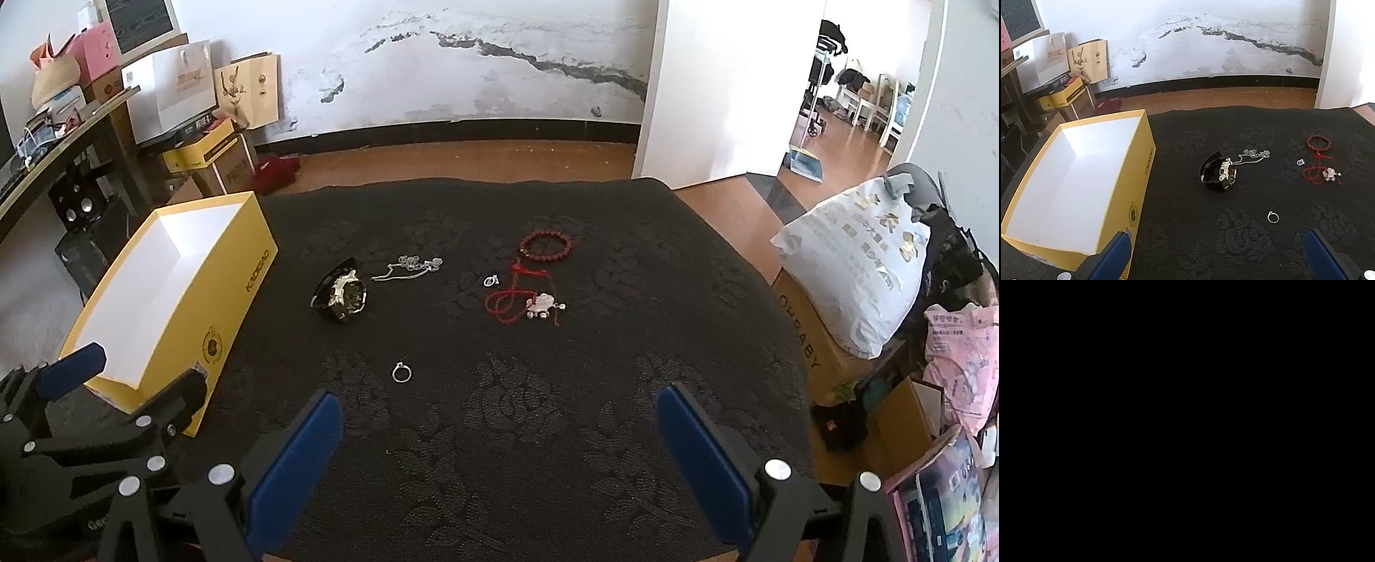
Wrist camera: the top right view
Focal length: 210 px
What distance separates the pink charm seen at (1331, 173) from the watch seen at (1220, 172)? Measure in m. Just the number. 0.243
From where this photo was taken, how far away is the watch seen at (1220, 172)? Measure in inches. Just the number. 14.8
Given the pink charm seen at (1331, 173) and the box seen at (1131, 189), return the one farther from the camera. pink charm
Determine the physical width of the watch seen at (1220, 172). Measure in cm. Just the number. 7.3
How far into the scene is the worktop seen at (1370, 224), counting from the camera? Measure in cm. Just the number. 32.1
